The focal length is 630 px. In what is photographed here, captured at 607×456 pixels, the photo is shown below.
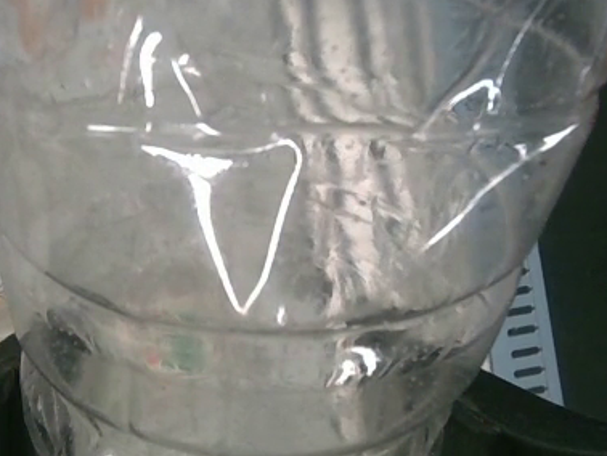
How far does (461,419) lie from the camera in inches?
3.38

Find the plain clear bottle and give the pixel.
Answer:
(304,167)

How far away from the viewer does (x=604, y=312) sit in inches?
15.29

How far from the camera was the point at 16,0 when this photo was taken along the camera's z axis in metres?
0.296

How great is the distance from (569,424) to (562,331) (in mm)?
321

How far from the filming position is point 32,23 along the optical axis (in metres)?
0.295

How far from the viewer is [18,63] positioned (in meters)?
0.293

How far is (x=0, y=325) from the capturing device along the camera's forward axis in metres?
0.286

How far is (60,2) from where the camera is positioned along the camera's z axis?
0.296 m

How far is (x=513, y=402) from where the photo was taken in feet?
0.298

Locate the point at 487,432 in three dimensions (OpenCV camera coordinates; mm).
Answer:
(22, 25, 79)

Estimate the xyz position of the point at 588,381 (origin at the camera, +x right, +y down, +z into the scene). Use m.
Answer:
(0.161, 0.088, 0.381)
